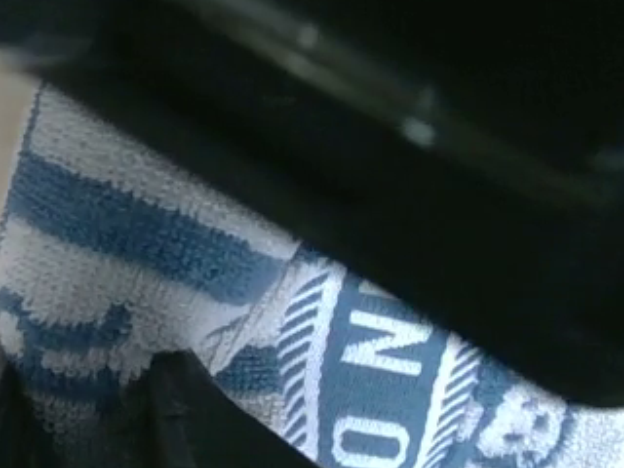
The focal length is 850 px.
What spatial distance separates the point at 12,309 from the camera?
0.116 m

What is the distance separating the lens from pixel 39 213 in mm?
113

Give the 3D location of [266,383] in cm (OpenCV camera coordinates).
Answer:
(-0.9, 2.7, 15.8)

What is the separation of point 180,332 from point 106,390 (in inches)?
0.56

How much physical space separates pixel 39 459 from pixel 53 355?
16 mm

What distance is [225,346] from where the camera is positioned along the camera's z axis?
14.2cm

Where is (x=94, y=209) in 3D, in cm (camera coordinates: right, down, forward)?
(-3.0, -0.3, 11.3)

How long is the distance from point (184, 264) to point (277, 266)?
22mm

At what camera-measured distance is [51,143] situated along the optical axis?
4.37 inches

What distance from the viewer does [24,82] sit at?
131 mm

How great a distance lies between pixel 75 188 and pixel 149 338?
0.026 metres

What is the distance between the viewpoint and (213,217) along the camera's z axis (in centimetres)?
12.0

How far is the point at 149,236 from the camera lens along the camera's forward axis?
0.381ft

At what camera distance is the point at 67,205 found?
112mm

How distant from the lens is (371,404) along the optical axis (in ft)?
0.561

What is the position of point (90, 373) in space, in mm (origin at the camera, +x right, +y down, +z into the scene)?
(-32, 20, 119)
